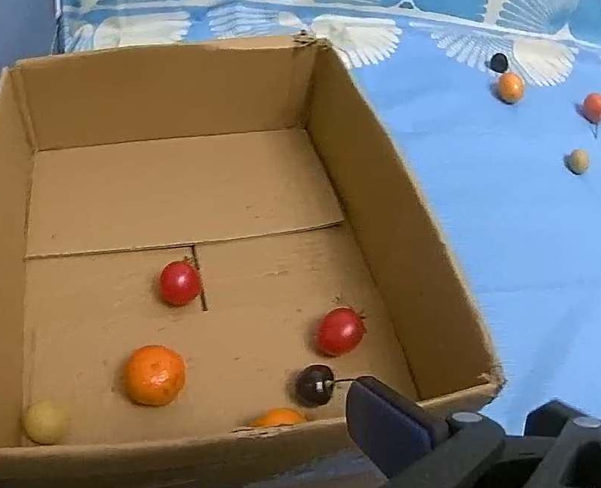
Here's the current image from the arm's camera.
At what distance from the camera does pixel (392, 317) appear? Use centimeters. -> About 40.8cm
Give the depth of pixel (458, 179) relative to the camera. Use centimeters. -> About 56.8cm
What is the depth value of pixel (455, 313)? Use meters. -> About 0.319m
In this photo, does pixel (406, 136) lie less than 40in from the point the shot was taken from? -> Yep
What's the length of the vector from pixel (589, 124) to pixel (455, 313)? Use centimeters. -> About 51.0cm
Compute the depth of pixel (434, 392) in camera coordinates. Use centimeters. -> About 35.2cm
